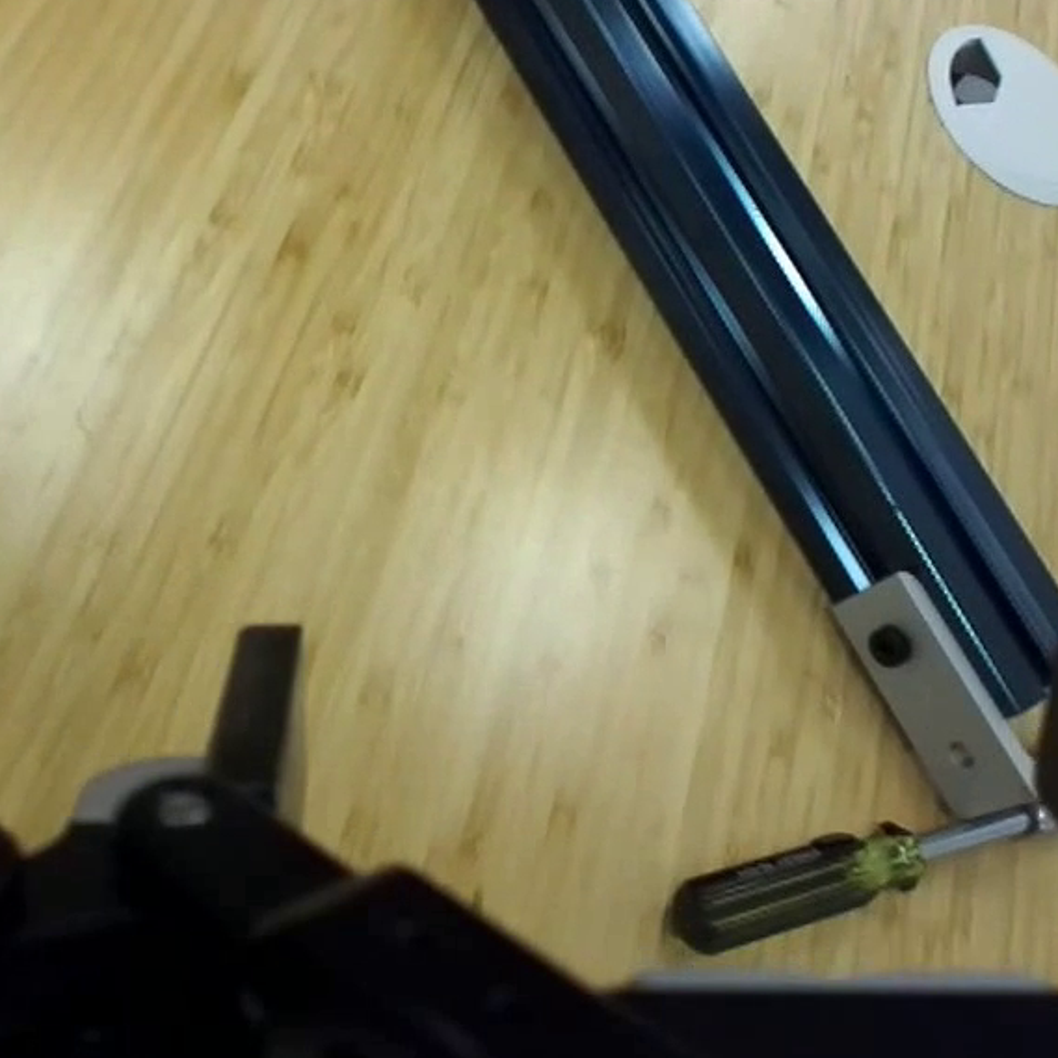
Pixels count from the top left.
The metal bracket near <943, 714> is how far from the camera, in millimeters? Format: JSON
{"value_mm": 420}
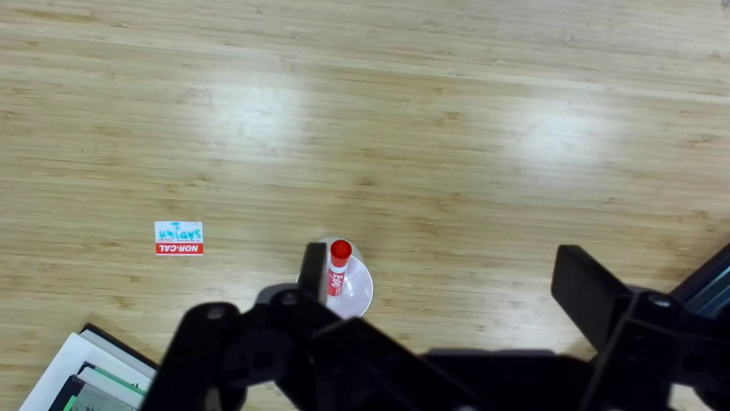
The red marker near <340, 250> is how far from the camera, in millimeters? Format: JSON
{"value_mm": 350}
